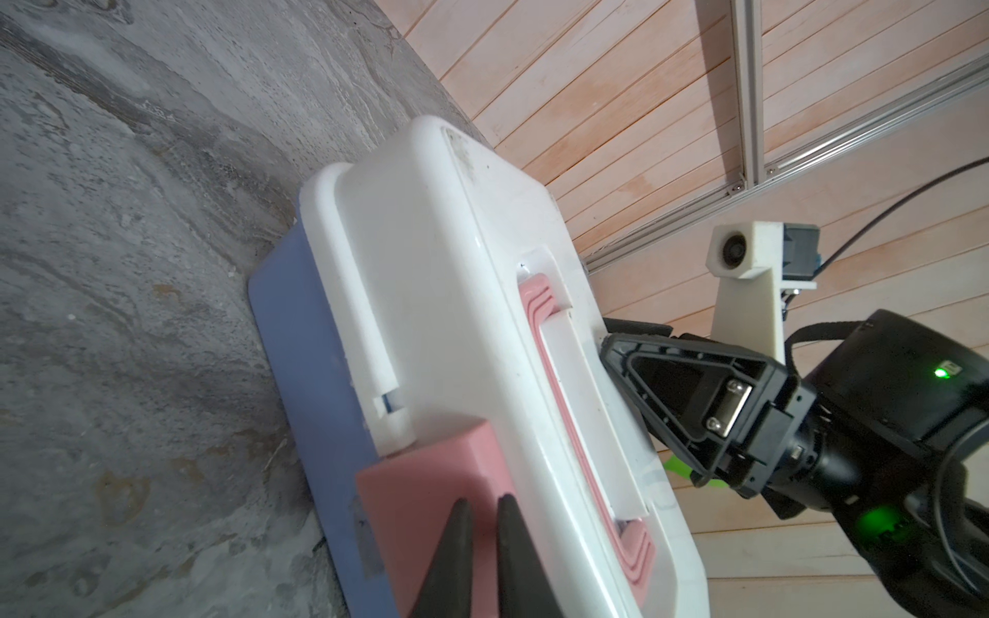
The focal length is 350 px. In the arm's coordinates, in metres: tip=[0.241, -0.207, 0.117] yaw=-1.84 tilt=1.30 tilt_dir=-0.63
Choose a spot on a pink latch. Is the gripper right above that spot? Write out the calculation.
Pink latch: pixel (423, 482)
Where the gripper would land: (419, 530)
Error right in the picture: about -0.009 m
Error up in the picture: about 0.010 m
Picture right, in the arm's axes = (cos(yaw), sin(yaw)) = (cos(-1.84), sin(-1.84)) = (-0.266, -0.964)
Picture up, in the arm's axes = (-sin(yaw), cos(yaw)) = (0.964, -0.266)
Move = error right * picture right + error up * picture up = -0.009 * (-0.266, -0.964) + 0.010 * (0.964, -0.266) = (0.012, 0.006) m
Goal = tip + move = (0.241, -0.207) + (0.012, 0.006) = (0.253, -0.201) m
Length of the move = sqrt(0.012^2 + 0.006^2) = 0.013 m
Lined up (within 0.02 m)? 0.013 < 0.02, so yes
